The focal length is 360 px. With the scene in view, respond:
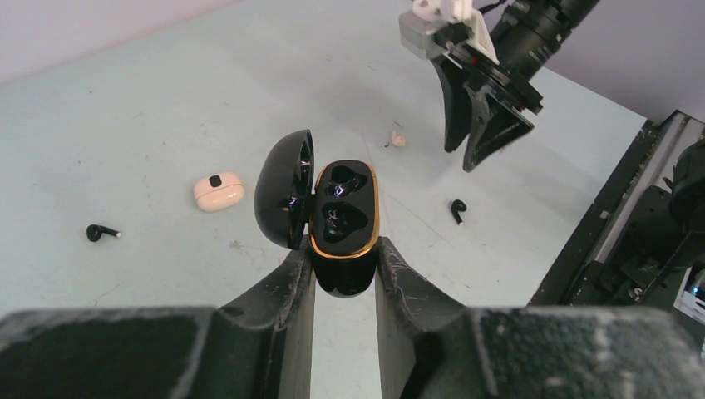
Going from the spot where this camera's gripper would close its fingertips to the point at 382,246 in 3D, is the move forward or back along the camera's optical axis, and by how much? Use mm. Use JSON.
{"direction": "back", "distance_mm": 21}

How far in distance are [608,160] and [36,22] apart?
32.81 inches

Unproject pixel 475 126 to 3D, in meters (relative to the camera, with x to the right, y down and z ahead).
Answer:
(0.114, -0.070, 0.337)

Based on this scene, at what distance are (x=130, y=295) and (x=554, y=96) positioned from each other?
2.159 ft

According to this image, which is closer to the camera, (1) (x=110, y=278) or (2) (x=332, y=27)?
(1) (x=110, y=278)

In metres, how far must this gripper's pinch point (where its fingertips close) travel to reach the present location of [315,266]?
0.04

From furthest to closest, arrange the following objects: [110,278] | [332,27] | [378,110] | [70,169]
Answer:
[332,27], [378,110], [70,169], [110,278]

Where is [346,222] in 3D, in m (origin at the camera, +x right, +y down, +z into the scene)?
(-0.003, 0.007, 0.122)

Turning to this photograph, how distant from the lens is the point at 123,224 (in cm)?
39.1

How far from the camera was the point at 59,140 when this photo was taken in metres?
0.45

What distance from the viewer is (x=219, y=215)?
1.333 feet

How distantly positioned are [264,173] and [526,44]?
28.4cm

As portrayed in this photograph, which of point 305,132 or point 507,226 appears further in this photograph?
point 507,226

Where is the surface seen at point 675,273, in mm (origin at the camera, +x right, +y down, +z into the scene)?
(357, 82, 394)

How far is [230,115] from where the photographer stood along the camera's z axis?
1.652ft

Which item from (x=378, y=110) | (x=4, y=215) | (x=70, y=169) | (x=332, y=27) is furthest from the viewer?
(x=332, y=27)

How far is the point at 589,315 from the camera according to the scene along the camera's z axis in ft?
0.11

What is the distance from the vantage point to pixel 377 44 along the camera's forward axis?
637 millimetres

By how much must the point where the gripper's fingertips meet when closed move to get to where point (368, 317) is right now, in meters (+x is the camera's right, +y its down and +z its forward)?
(0.016, 0.098, 0.203)

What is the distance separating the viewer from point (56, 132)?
1.508ft

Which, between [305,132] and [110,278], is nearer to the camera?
[305,132]

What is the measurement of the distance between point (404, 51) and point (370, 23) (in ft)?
0.34

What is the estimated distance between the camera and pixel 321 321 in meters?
0.35

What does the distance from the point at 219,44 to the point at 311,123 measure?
246mm

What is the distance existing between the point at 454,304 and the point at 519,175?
45.0 centimetres

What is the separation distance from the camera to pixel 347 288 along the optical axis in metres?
0.12

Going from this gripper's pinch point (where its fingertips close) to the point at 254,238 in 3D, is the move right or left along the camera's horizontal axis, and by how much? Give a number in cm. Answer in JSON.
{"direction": "left", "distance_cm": 10.8}
